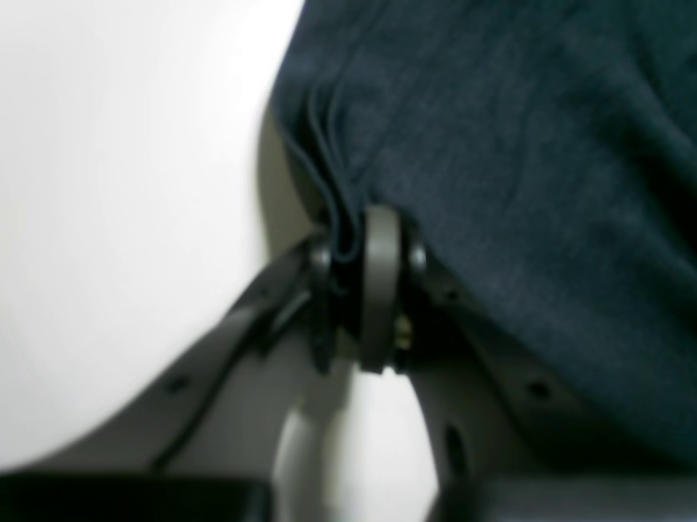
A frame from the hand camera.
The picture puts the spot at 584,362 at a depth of 15.1 centimeters.
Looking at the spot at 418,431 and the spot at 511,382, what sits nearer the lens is the spot at 511,382.
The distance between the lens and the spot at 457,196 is 14.4 centimeters.
